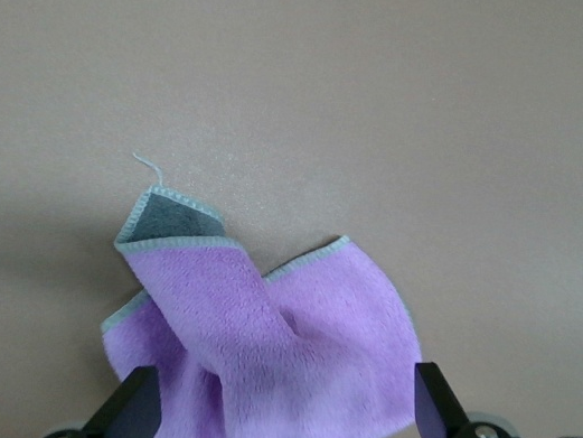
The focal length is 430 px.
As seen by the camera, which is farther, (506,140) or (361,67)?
(506,140)

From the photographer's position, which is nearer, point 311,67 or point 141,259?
point 141,259

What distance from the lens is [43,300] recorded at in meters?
0.224

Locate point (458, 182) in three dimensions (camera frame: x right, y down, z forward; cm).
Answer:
(10.7, -2.4, 27.0)

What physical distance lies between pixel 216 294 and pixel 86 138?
0.104 meters

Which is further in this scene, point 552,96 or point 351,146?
point 552,96

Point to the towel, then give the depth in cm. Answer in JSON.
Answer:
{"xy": [264, 367], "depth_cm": 21.8}

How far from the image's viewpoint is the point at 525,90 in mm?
279

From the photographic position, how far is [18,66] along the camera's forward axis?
220 millimetres

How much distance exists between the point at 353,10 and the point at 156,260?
0.595ft

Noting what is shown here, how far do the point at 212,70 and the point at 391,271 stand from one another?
15.6cm

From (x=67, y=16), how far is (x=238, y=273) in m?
0.157

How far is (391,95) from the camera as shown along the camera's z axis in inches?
10.24

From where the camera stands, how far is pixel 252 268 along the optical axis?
0.225 meters

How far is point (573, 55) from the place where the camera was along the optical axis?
28.6cm

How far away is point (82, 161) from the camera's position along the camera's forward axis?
0.227 meters

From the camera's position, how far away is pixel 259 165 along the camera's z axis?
245 mm

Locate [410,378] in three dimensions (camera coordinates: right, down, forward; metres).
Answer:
(0.071, 0.096, 0.257)
